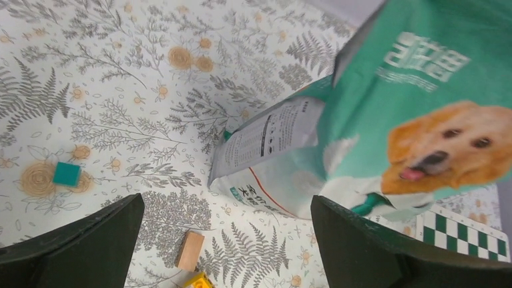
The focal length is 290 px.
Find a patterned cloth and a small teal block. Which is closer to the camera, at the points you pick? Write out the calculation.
Patterned cloth: pixel (105, 85), depth ≈ 40.3 cm
Small teal block: pixel (67, 175), depth ≈ 34.3 cm
Comparison: 34.3 < 40.3
Closer to the camera: small teal block
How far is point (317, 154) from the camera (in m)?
0.250
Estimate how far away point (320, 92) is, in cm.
28.3
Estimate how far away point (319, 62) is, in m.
0.579
